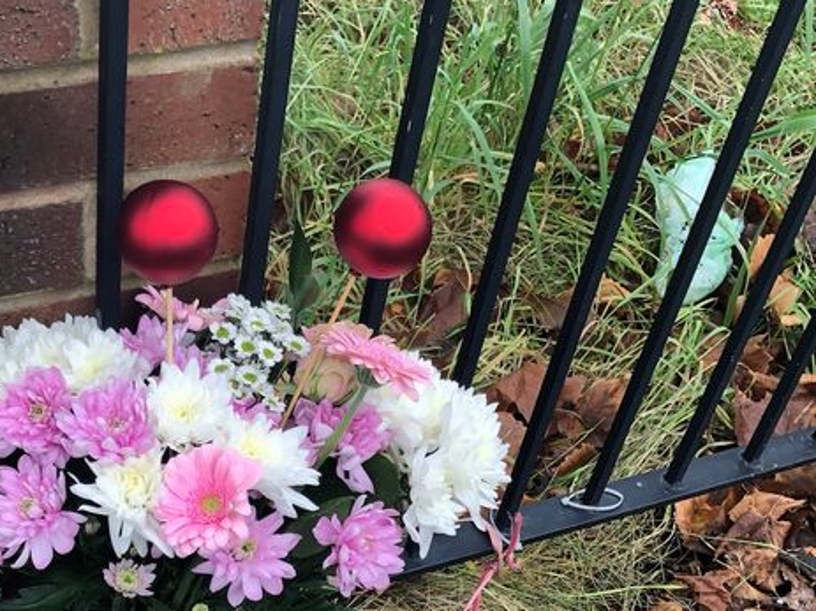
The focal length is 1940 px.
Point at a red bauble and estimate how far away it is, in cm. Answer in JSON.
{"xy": [168, 231], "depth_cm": 107.8}
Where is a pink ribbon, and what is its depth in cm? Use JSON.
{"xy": [483, 581], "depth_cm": 130.0}
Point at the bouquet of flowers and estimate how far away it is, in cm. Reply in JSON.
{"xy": [208, 488], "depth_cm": 109.2}
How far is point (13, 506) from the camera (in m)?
1.135
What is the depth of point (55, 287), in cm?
122.8
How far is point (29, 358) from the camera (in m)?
1.163
